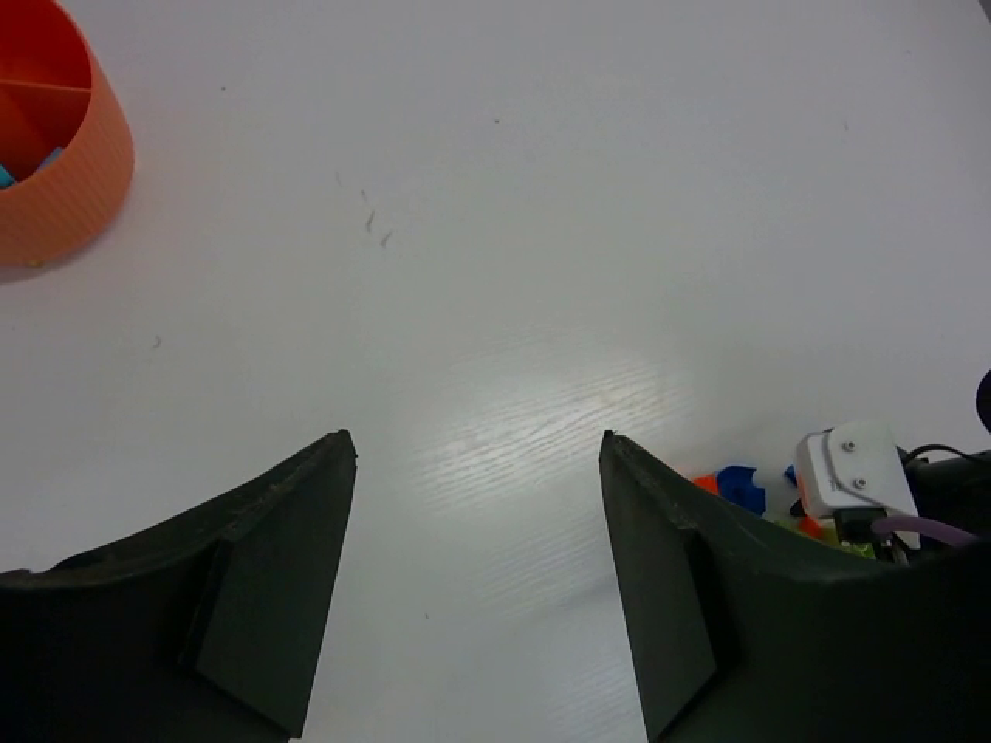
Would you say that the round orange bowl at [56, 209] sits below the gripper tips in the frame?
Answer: No
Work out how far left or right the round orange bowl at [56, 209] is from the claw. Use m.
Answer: Left 0.236 m
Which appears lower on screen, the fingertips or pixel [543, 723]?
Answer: Pixel [543, 723]
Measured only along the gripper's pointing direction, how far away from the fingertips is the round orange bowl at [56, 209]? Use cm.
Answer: 20.0 cm
